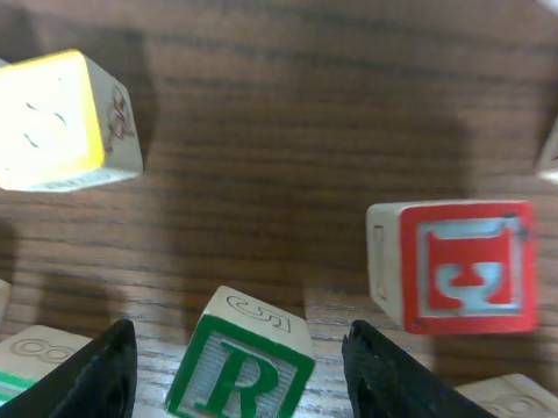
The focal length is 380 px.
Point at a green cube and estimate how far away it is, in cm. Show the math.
Pixel: (243, 373)
Edges: (189, 346), (302, 393)
Apparent span = √((302 − 189)² + (393 − 346)²) = 122 px
Actual span ≈ 2.9 cm
Depth = focal length × actual span / apparent span = 380 × 2.9 / 122 = 9.0 cm
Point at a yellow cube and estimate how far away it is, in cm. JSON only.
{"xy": [52, 102], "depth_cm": 9.4}
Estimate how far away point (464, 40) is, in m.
0.115
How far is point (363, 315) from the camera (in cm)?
11.9
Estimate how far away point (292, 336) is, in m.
0.099
